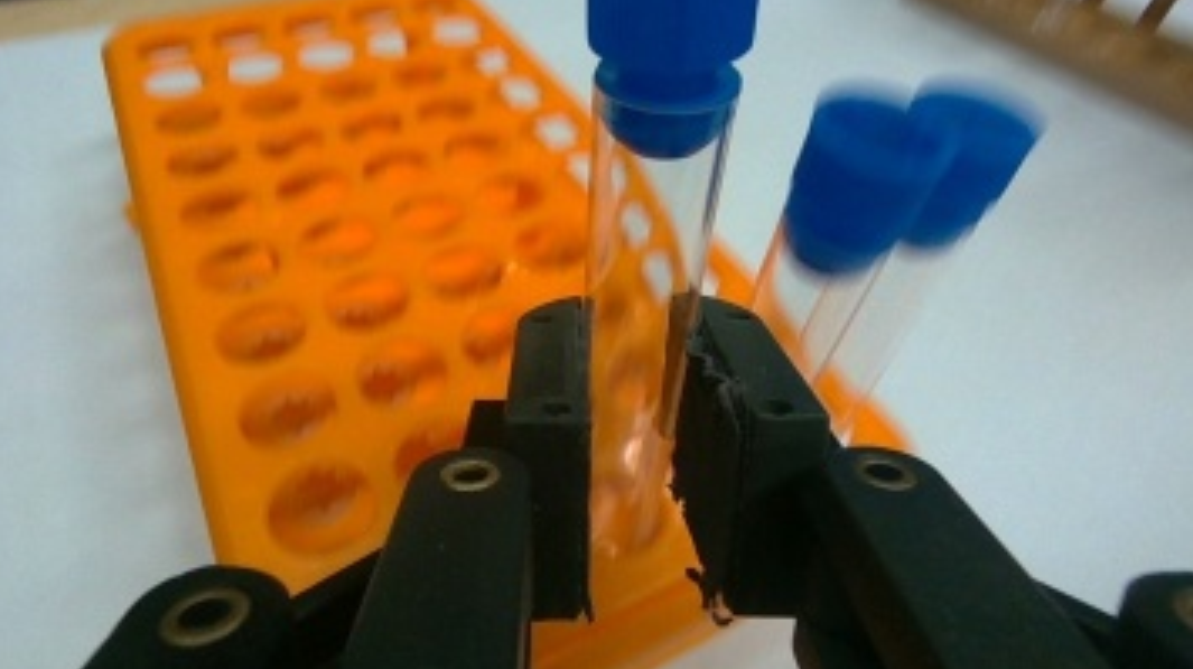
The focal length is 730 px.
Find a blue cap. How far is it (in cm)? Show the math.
Location: (993, 122)
Opposite edges: (970, 226), (977, 88)
Apparent size = √((977 - 970)² + (226 - 88)²) = 138 px
Physical size ≈ 1.9 cm
Distance from the camera = focal length × physical size / apparent size = 730 × 1.9 / 138 = 10.1 cm
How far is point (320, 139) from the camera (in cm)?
20.3
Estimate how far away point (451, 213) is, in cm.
18.4
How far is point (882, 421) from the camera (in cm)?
14.4
